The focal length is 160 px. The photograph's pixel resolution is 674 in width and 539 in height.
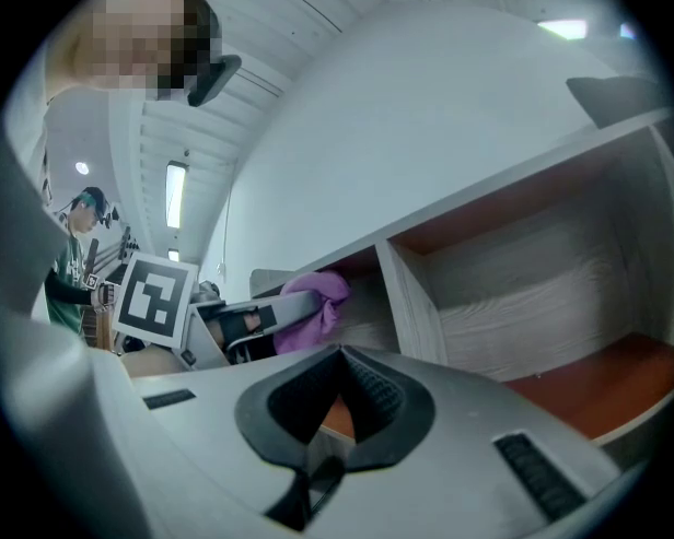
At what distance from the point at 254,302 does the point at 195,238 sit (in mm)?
3518

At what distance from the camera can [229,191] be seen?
1370 mm

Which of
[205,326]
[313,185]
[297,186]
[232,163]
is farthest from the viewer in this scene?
[232,163]

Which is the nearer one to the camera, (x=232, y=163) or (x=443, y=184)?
(x=443, y=184)

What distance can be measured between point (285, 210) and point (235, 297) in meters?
0.65

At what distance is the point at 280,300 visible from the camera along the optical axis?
155 millimetres

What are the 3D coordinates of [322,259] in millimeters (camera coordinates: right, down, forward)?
(-17, -11, 189)

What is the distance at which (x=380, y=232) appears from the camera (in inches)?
5.55

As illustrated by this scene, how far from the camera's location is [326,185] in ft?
1.32

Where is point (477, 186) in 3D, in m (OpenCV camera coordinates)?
(0.099, -0.058, 0.087)

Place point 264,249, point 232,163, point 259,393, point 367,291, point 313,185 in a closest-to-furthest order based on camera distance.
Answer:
point 259,393 < point 367,291 < point 313,185 < point 264,249 < point 232,163

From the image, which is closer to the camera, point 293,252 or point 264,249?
point 293,252

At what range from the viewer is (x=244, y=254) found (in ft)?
2.64

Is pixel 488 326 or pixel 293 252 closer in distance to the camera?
pixel 488 326

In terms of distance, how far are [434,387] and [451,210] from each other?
112 millimetres

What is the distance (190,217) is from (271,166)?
2.34 metres

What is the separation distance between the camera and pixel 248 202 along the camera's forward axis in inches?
33.13

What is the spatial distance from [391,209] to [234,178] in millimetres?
1641

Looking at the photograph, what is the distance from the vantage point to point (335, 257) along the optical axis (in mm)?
175

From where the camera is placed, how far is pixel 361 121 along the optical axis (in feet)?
1.10

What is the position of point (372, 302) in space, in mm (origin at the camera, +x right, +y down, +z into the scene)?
(64, 60, 292)

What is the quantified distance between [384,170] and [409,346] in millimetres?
312

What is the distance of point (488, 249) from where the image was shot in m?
0.17
